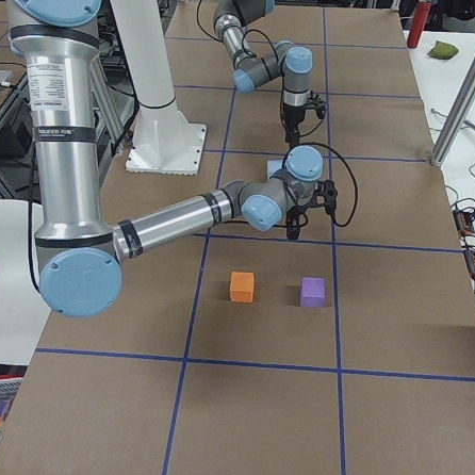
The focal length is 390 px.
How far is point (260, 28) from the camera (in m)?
2.007
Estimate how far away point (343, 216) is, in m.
1.303
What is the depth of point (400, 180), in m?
1.395
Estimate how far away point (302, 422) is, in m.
0.933
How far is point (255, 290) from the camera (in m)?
1.129
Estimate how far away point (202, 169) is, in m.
1.417
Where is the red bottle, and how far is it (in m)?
(421, 16), 1.970 m
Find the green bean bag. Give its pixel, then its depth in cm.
(441, 50), 204.3 cm
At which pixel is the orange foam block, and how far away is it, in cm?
(242, 284), 107.4 cm
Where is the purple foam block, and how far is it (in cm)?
(313, 288), 107.3 cm
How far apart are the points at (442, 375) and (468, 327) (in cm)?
16.5
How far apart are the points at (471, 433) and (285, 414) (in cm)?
43.2
